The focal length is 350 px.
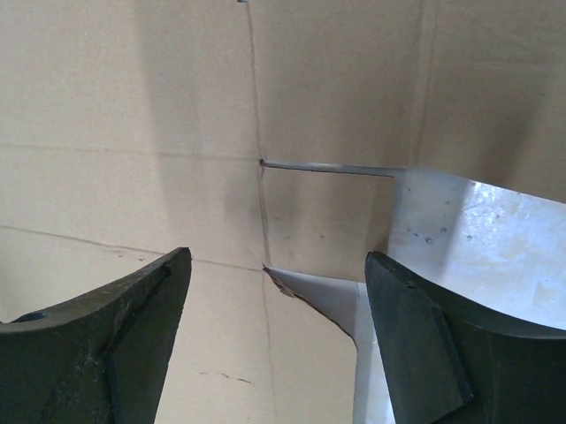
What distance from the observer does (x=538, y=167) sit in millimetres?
118

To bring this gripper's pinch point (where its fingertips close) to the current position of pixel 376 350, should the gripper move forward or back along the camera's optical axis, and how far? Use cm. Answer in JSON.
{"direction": "forward", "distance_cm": 3.1}

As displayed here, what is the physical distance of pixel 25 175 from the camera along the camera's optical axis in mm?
210

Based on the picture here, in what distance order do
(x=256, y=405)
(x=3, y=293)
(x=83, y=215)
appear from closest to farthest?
(x=83, y=215)
(x=256, y=405)
(x=3, y=293)

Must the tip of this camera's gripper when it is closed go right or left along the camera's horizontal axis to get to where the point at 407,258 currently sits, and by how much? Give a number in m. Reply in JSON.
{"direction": "right", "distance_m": 0.058}

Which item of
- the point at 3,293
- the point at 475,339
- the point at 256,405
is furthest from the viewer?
the point at 3,293

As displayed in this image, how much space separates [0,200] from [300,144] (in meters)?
0.217

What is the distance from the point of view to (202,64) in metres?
0.141

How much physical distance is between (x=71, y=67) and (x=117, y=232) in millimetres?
91

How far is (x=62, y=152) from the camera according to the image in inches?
7.50

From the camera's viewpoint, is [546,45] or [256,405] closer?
[546,45]

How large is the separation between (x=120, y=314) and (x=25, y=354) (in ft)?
0.105

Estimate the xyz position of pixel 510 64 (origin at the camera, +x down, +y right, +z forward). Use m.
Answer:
(-0.047, 0.072, 0.108)

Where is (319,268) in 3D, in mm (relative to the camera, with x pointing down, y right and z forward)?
(26, 18, 168)

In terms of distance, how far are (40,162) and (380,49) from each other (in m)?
0.195

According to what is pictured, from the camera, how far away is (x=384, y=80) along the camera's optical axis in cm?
12.2

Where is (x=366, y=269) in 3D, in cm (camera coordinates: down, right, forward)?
(2.4, 3.6, 15.1)

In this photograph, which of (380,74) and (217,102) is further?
(217,102)

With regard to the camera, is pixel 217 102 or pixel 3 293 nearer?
pixel 217 102

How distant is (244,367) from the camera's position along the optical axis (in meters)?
0.224

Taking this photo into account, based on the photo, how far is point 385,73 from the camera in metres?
0.120

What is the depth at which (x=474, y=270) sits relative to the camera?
0.143m

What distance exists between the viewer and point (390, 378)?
116 millimetres

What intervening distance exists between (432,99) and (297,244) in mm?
84

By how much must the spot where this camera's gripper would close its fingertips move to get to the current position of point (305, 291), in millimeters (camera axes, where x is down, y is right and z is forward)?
(19, 15, 28)

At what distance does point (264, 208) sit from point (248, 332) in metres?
0.087

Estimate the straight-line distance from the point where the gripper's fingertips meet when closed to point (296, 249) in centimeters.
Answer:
2.1
